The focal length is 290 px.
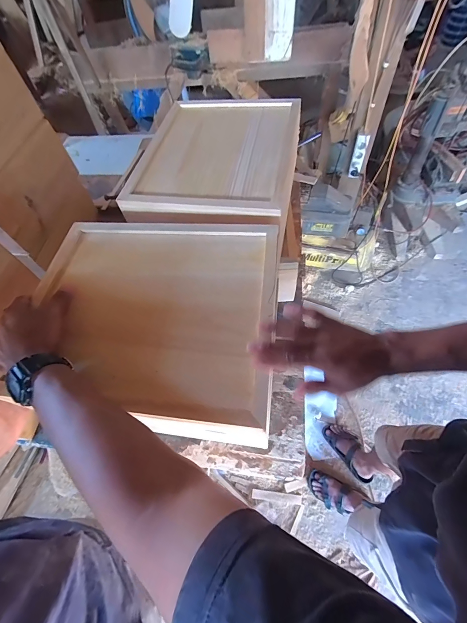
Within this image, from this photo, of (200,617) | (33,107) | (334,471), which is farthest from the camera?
(334,471)

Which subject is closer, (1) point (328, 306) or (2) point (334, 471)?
(2) point (334, 471)

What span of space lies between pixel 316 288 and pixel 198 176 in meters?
1.242

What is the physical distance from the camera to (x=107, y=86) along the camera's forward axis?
1.480 meters

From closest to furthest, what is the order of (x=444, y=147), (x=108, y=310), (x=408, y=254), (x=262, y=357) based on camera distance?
(x=262, y=357) → (x=108, y=310) → (x=444, y=147) → (x=408, y=254)

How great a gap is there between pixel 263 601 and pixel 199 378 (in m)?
0.222

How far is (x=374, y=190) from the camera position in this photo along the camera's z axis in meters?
1.937

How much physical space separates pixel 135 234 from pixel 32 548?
49.9 cm

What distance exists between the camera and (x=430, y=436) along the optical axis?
24.62 inches

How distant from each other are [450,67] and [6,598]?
1.899m

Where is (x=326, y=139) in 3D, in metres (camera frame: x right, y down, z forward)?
(0.512, -0.952, 1.602)

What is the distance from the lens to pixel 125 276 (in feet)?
1.493

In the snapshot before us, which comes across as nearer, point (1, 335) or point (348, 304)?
point (1, 335)

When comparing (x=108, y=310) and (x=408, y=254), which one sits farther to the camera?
(x=408, y=254)

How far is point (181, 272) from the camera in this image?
44.0 cm

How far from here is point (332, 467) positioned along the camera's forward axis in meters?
1.230

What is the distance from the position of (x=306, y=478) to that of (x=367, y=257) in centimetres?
107.1

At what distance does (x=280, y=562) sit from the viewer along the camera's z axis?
0.538 feet

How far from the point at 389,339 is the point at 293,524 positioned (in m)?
1.147

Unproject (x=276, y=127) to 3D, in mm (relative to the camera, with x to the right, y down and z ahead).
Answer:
(86, -369, 581)

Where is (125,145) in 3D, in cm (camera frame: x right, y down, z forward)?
(-43.6, -67.2, 117.2)

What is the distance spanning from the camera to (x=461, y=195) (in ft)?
5.748

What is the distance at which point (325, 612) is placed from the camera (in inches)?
5.55
